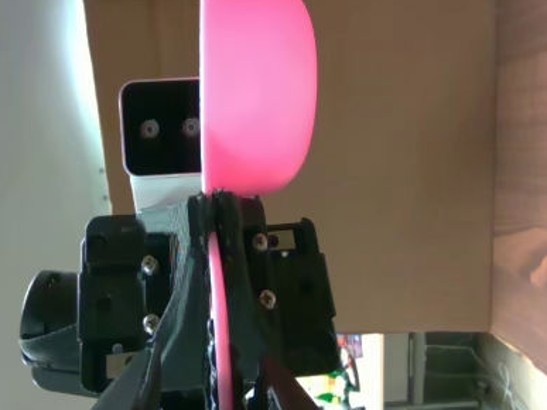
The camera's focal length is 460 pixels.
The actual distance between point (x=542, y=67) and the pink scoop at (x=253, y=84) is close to seventy-nine centimetres.
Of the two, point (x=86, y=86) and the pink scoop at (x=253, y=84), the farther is point (x=86, y=86).
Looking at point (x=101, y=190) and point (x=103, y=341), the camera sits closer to point (x=103, y=341).
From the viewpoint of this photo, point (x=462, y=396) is two hundred sixty-one centimetres away.
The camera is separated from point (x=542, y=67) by seventy-seven centimetres.
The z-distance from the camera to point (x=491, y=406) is two hundred fifty-two centimetres.
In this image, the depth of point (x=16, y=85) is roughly two hundred one centimetres.
